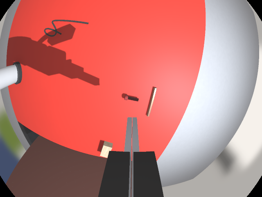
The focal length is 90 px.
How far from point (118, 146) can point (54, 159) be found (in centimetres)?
51.5

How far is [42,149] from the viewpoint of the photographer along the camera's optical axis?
38.6 centimetres

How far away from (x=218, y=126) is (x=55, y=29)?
2.86 metres

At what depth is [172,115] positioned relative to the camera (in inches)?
9.86

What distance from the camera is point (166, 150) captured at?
161.4cm

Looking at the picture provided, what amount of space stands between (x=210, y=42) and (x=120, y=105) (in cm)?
163.6

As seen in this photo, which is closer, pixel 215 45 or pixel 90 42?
pixel 90 42

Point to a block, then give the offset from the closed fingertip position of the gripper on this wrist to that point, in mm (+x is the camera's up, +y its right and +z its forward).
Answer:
[106,149], offset (-131, -81, 144)

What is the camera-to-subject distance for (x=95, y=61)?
0.19 metres

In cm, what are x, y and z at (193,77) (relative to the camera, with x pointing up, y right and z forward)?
(5.7, 16.7, 21.0)

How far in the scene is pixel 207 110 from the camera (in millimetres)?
1314

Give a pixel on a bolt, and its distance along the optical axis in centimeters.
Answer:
[130, 98], 21.7 centimeters

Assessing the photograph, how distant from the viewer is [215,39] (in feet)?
2.79

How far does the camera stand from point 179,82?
0.705 ft

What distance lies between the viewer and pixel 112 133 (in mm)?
266

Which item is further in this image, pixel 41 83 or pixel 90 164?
pixel 90 164

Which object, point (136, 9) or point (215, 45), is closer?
point (136, 9)

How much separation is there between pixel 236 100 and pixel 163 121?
9.027ft

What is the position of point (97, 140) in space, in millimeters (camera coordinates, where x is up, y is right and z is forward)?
(-140, -110, 278)
